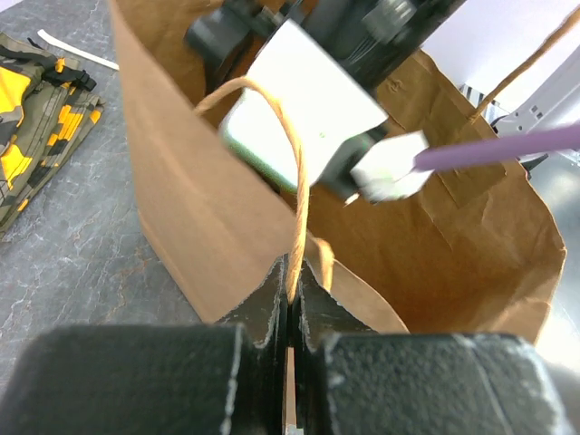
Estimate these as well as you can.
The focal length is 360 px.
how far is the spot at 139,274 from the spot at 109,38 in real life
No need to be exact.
40 centimeters
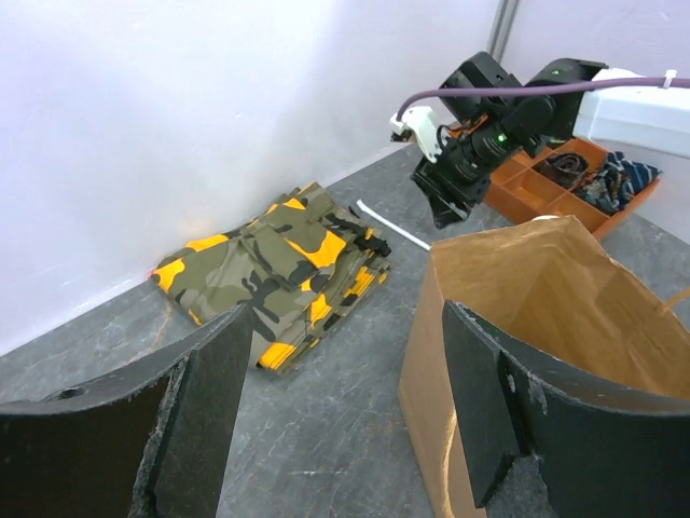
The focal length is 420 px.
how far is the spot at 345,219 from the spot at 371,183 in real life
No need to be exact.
16 centimeters
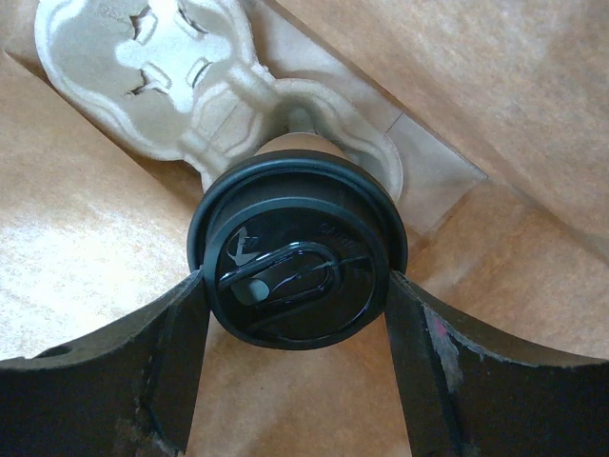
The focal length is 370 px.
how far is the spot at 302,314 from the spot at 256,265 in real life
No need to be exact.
3 centimeters
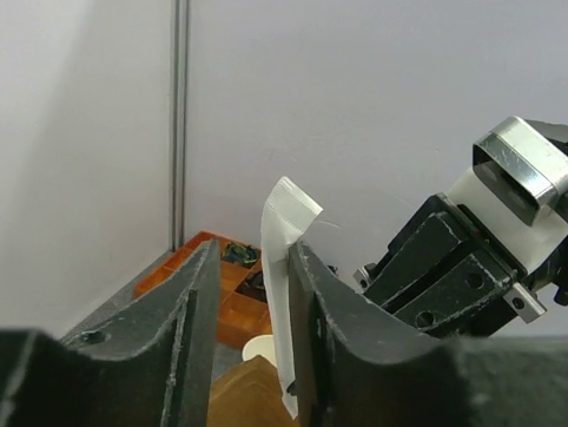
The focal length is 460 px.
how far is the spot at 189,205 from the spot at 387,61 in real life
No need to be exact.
56 centimeters
